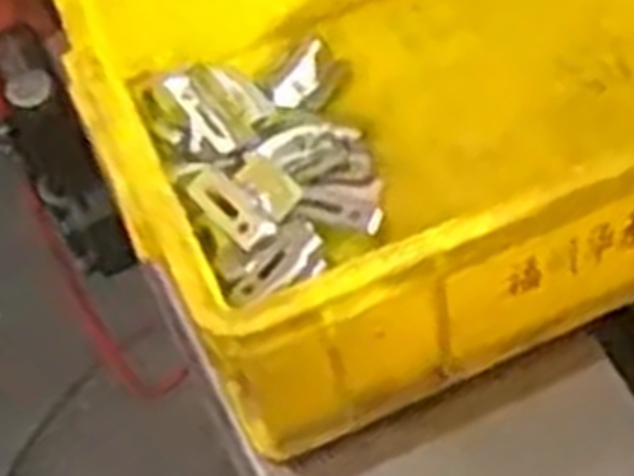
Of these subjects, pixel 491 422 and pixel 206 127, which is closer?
pixel 491 422

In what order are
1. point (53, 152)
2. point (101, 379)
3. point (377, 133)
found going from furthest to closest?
1. point (101, 379)
2. point (53, 152)
3. point (377, 133)

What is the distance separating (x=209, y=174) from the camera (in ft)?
2.40

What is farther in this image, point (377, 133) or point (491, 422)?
point (377, 133)

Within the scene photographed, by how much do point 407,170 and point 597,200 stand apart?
0.17 meters

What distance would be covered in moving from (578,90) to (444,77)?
0.07m

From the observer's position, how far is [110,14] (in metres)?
0.75

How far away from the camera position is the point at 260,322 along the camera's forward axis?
0.56 metres

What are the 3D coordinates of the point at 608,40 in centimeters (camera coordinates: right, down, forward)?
(15.8, -10.7, 76.8)

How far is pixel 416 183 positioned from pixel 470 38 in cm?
9.8

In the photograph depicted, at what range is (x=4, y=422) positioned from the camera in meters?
1.75

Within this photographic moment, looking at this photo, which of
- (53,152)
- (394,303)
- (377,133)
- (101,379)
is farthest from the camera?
(101,379)

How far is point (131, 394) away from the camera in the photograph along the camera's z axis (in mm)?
1742

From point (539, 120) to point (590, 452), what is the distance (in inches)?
7.39

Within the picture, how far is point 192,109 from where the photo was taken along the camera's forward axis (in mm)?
760

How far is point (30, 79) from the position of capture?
815 mm

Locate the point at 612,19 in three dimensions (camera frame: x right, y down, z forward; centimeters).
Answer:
(16.1, -11.9, 77.0)

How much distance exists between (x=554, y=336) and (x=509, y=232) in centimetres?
10.9

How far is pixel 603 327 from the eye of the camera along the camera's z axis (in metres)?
0.68

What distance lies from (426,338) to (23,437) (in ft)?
3.88

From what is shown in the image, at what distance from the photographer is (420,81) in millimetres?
771

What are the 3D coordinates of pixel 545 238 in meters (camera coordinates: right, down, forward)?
(0.099, 0.000, 0.624)
